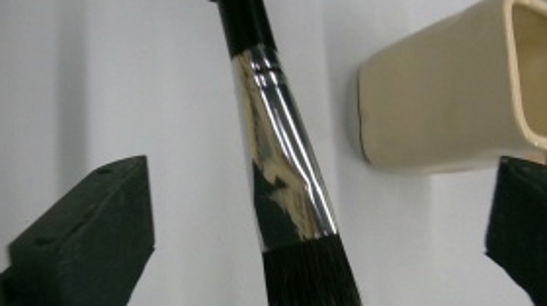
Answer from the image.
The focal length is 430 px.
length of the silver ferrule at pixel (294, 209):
4.6 cm
